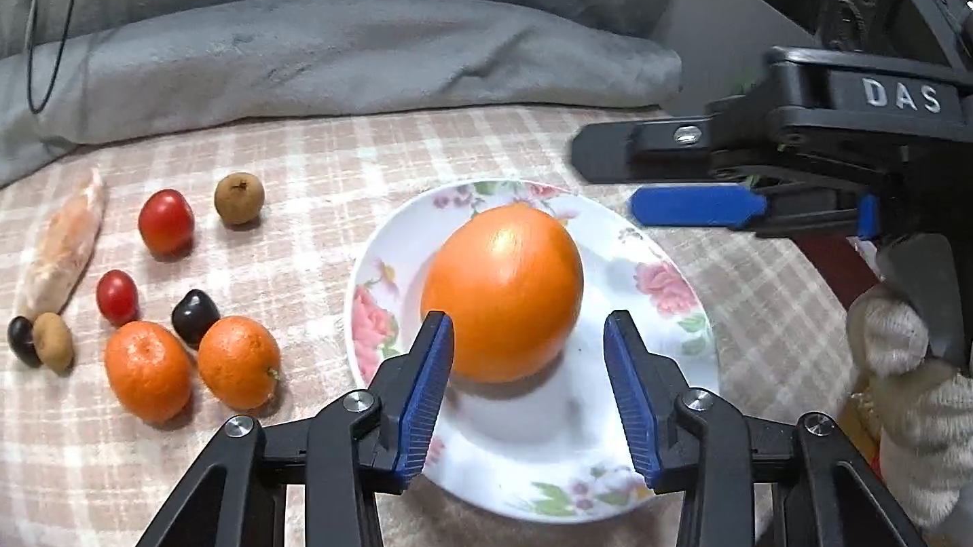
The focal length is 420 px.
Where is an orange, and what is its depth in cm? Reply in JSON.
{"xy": [506, 275], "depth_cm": 14.4}
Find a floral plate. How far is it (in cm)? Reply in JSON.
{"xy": [537, 446], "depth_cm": 15.7}
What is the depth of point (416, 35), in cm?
28.8
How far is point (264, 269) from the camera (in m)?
0.18
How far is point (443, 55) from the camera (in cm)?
30.3
